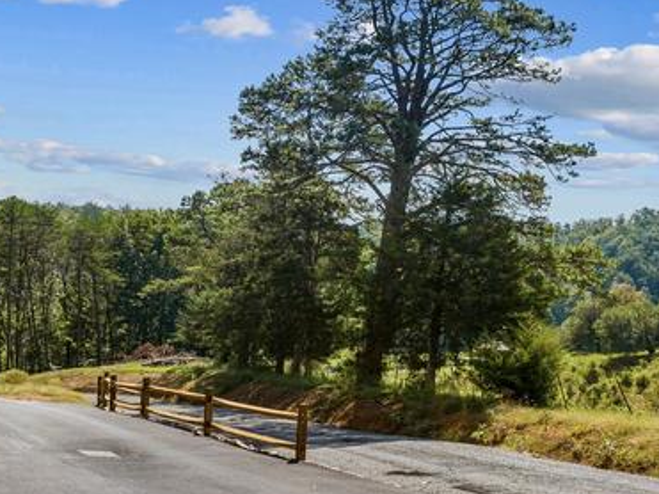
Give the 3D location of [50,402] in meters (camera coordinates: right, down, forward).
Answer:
(-9.77, 5.45, 33.47)

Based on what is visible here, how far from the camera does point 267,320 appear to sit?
120ft

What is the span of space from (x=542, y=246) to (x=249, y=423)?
10.1 meters

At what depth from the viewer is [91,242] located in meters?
74.7

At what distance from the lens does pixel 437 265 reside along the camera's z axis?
89.8 feet

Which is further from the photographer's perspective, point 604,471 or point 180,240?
point 180,240

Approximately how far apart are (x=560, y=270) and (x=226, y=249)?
15.0 meters

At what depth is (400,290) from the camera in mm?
27727

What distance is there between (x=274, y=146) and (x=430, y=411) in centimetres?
998

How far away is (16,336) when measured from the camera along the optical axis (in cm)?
7230

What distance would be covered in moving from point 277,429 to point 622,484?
1095 cm

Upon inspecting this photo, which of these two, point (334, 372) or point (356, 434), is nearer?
point (356, 434)

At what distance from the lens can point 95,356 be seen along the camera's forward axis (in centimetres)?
7824

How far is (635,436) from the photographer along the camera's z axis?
58.4 ft

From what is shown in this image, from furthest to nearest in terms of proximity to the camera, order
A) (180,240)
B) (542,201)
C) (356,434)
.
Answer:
(180,240) → (542,201) → (356,434)

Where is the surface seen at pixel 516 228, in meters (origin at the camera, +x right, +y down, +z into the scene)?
(5.45, -0.55, 27.77)

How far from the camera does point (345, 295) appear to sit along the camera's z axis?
3173 cm

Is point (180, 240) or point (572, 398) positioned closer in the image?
point (572, 398)

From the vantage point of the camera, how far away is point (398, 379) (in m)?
30.6

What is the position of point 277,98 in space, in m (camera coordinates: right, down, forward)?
(-1.59, -4.58, 29.56)

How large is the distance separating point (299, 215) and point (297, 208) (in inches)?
11.3

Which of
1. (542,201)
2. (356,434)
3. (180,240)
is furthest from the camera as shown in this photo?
(180,240)

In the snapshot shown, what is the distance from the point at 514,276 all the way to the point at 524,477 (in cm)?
1137
